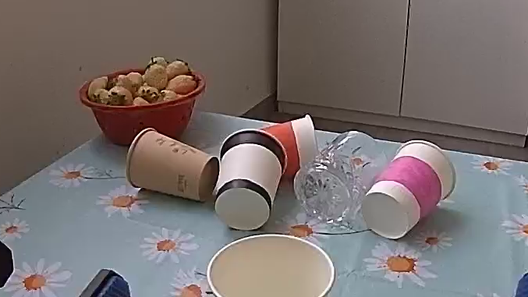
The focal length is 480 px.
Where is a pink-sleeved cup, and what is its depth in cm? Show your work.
Pixel: (418, 179)
Edge pixels: (368, 227), (443, 153)
Span in the image = √((443 - 368)² + (227 - 153)²) = 105 px
Physical span ≈ 10.9 cm
Depth = focal length · physical span / span in the image = 480 · 10.9 / 105 = 49.8 cm
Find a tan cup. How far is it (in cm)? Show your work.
Pixel: (167, 165)
Edge pixels: (165, 193), (178, 141)
Span in the image = √((178 - 165)² + (193 - 141)²) = 54 px
Physical span ≈ 5.7 cm
Depth = focal length · physical span / span in the image = 480 · 5.7 / 54 = 50.7 cm
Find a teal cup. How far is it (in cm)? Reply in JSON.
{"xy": [271, 285], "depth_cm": 29.6}
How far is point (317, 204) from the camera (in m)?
0.49
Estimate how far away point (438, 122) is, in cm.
180.8
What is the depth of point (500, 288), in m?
0.39
